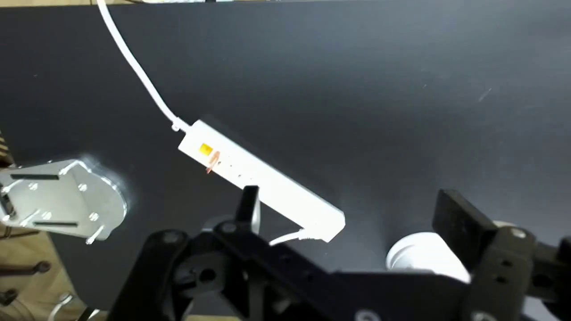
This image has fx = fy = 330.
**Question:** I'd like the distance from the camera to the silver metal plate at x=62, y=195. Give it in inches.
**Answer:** ~24.9 in

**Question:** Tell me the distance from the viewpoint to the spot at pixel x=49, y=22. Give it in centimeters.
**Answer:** ~50.8 cm

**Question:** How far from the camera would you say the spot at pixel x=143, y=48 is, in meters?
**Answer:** ~0.517 m

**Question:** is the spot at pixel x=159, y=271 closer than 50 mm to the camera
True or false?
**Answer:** False

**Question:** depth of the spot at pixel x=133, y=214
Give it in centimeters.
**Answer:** ~66.7 cm

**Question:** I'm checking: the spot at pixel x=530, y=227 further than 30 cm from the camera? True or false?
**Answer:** True

